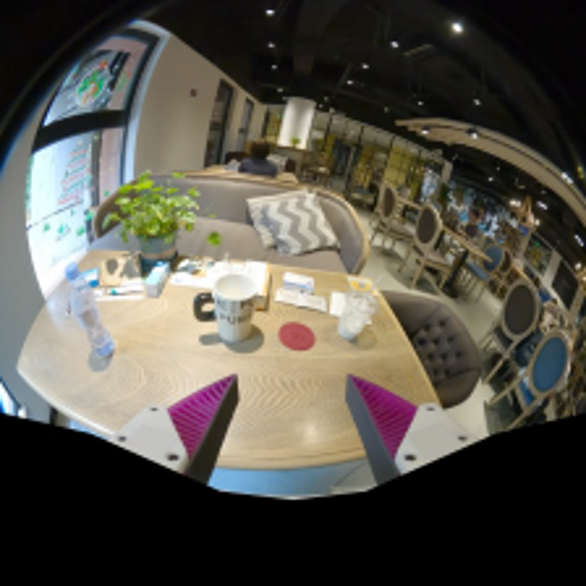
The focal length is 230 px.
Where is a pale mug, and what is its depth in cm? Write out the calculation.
Pixel: (236, 289)
Edges: (224, 275), (224, 341)
Span in the image = 341 - 275 = 66 px
Physical span ≈ 14.2 cm
Depth = focal length × physical span / span in the image = 230 × 14.2 / 66 = 49.5 cm
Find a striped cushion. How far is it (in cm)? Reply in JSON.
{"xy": [296, 223], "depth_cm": 135.6}
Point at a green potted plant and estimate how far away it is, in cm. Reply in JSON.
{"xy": [150, 213], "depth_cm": 50.7}
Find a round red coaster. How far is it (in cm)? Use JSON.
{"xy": [296, 336], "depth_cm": 54.4}
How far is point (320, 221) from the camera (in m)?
1.414
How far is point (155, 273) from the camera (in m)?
0.547
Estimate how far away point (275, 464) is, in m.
0.294
